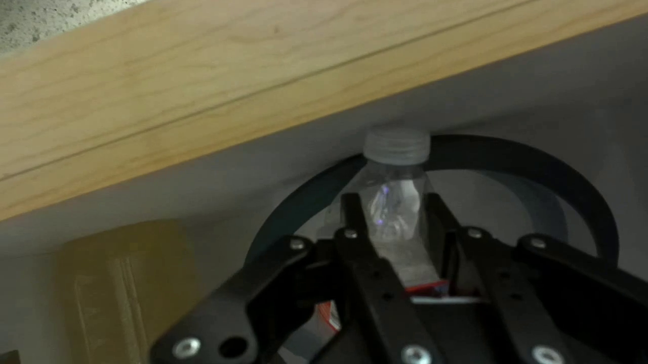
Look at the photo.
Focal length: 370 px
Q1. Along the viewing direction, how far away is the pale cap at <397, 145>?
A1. 16.6 centimetres

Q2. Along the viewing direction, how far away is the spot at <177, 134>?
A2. 14.0 centimetres

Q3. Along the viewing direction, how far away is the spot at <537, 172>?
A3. 23.8 centimetres

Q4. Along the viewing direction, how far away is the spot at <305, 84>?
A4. 13.4 centimetres

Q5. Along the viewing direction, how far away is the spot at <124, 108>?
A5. 14.2 centimetres

